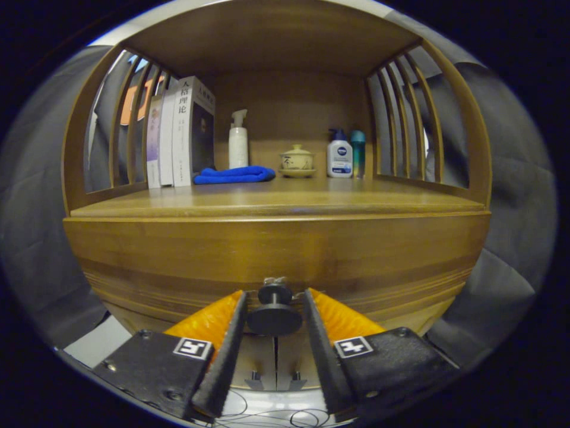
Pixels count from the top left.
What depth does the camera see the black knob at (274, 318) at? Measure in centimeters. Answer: 11.1 cm
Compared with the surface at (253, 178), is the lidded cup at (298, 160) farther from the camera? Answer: yes
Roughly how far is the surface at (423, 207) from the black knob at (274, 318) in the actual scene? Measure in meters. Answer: 0.155 m
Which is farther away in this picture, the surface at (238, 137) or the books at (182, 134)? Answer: the surface at (238, 137)
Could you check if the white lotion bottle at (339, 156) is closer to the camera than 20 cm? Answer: no
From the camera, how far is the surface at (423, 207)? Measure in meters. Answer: 0.133 m
